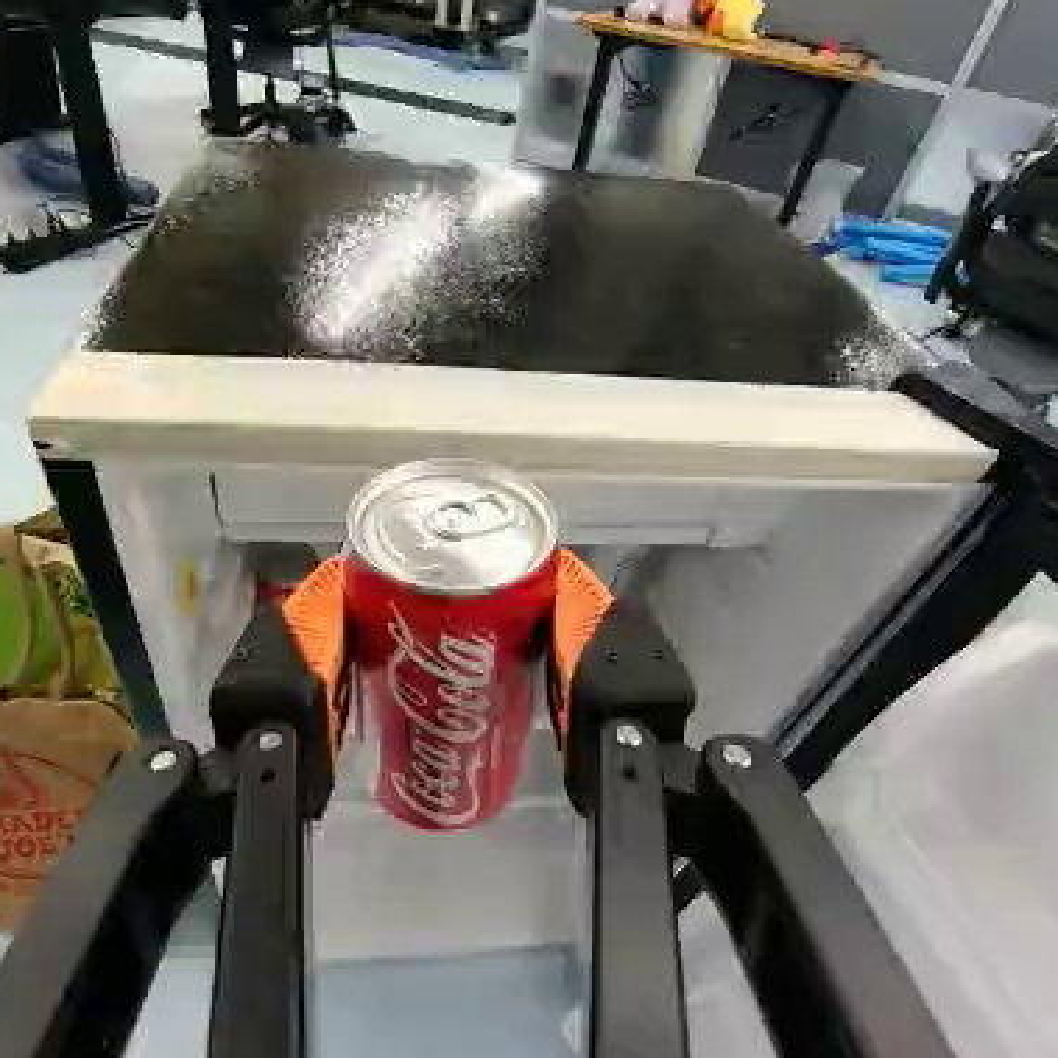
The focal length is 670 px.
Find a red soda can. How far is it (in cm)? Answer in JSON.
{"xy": [450, 537], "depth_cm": 17.0}
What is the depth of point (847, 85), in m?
2.40
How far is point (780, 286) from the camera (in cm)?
44.5
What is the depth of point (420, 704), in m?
0.17
